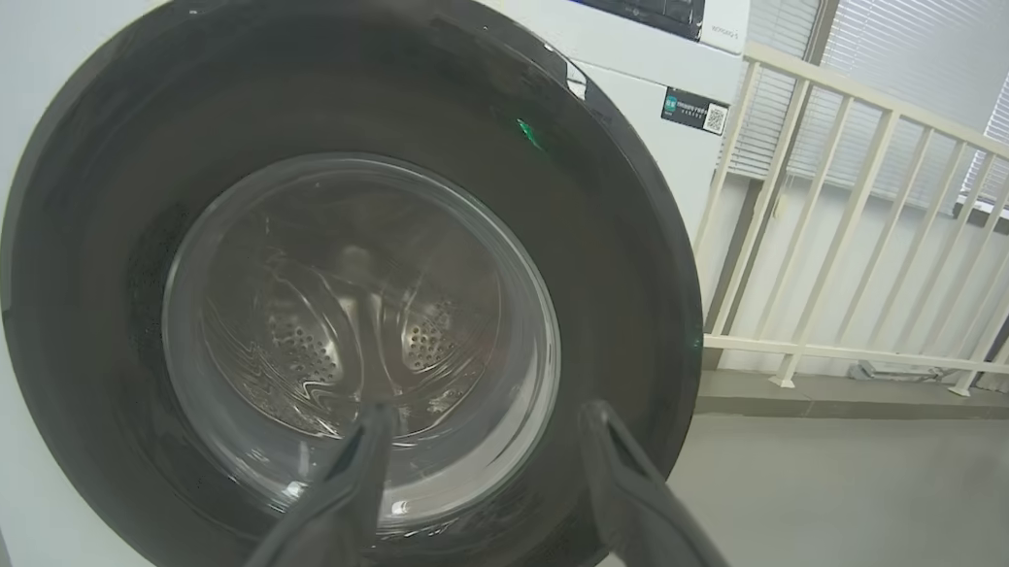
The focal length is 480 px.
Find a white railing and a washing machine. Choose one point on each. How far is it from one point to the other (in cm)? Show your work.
White railing: at (914, 321), depth ≈ 185.6 cm
Washing machine: at (292, 210), depth ≈ 35.0 cm
Gap in the image plane ≈ 187.5 cm
Depth gap = 185.6 - 35.0 = 150.6 cm
Total distance = sqrt(gap in the image plane^2 + depth gap^2) = sqrt(187.5^2 + 150.6^2) = 240.5 cm
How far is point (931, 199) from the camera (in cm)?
164.4
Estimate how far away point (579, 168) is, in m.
0.29
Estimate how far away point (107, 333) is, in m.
0.33
